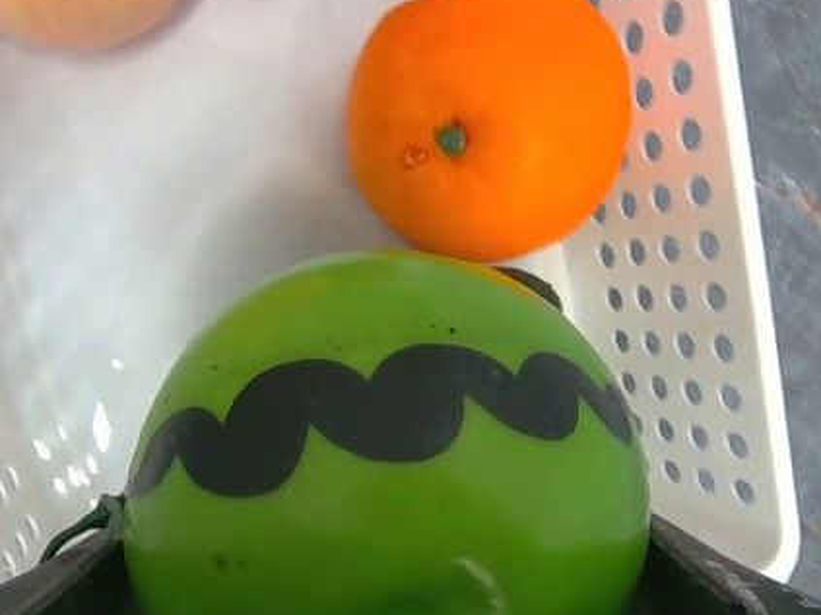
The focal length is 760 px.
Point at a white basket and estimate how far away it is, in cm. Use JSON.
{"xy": [24, 222], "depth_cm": 21.2}
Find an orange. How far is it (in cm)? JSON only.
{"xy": [490, 90], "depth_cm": 18.0}
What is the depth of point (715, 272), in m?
0.210
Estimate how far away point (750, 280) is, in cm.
20.0
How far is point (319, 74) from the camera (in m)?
0.232
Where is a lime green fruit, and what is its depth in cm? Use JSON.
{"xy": [385, 565], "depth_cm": 8.8}
